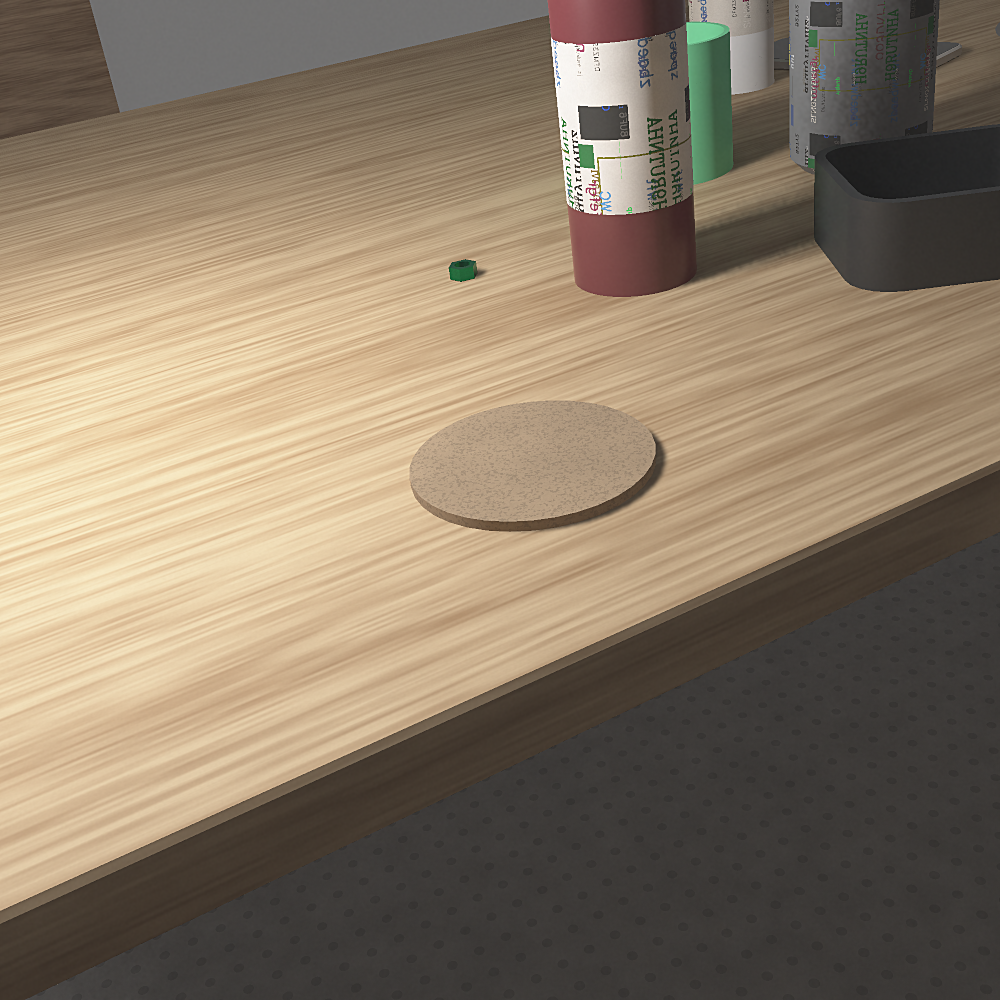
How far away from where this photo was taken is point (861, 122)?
671mm

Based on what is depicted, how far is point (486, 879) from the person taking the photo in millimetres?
1527

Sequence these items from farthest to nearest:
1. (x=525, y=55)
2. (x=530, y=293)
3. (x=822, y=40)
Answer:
(x=525, y=55), (x=822, y=40), (x=530, y=293)

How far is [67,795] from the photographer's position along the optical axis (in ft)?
1.07

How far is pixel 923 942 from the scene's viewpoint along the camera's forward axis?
4.498 ft

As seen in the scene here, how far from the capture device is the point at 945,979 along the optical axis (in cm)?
132.8

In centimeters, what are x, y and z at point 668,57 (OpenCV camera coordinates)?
(7.3, -19.1, 53.3)

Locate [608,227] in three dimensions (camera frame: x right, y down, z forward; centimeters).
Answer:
(5.0, -12.5, 56.7)

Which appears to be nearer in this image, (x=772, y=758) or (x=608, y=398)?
(x=608, y=398)

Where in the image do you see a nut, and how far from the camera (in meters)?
(463,270), 0.624 meters

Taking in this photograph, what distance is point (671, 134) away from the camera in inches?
21.63

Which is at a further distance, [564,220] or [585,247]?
[564,220]

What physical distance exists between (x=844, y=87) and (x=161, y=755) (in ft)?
1.70

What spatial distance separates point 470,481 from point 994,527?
0.18m

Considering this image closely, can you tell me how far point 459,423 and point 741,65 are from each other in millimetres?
526

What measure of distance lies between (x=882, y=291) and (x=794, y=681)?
1300mm

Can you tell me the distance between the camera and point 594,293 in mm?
590

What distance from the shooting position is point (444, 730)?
33.9cm
